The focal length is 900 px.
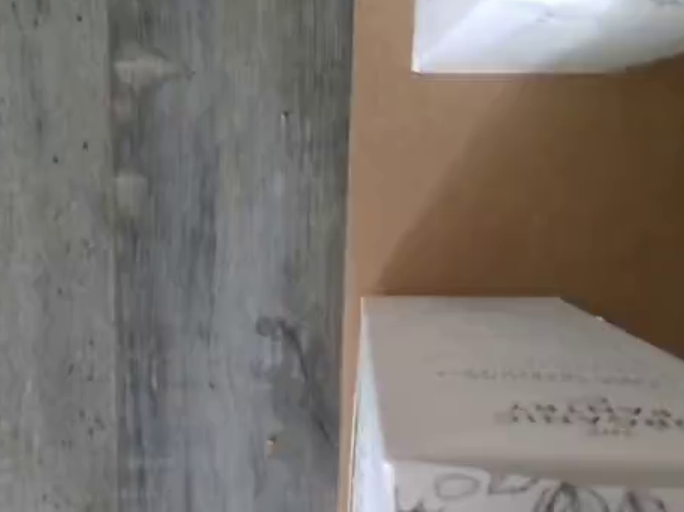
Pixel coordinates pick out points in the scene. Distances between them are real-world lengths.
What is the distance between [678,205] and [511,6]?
0.524ft

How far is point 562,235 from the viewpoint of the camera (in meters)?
0.296

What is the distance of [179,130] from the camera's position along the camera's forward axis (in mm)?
361

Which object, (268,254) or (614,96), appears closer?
(614,96)

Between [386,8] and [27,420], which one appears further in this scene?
[27,420]

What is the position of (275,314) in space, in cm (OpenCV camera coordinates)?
(-2.8, 2.4, 37.2)

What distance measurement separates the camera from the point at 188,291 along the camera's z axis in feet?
1.210

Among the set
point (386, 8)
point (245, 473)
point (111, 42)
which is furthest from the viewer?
point (245, 473)

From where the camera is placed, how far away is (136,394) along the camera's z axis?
0.373 m

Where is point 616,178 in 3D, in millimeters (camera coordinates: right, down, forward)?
(89, -25, 294)

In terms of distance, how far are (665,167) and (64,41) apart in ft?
0.750

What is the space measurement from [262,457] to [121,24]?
0.605 ft

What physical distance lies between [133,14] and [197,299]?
115 mm

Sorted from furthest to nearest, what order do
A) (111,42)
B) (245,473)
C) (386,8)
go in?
(245,473) → (111,42) → (386,8)

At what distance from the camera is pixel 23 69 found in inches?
14.01

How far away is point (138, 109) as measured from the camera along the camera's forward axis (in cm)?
36.0

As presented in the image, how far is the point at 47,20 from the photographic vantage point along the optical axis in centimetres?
35.4

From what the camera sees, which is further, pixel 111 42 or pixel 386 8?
pixel 111 42

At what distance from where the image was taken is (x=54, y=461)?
37.5 cm

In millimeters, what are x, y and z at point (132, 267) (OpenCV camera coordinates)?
(-85, 5, 367)

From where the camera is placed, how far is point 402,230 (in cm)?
29.7

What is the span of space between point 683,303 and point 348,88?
0.500ft

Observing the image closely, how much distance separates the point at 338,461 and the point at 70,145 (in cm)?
17.0
